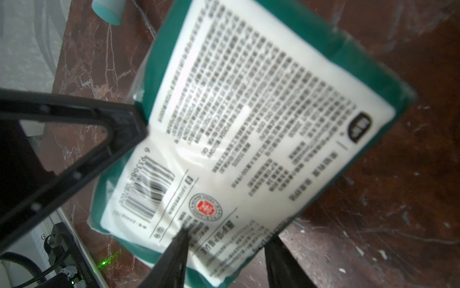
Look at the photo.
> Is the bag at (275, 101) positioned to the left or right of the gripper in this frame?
Right.
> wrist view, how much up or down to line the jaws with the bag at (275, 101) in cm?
7.4 centimeters up.
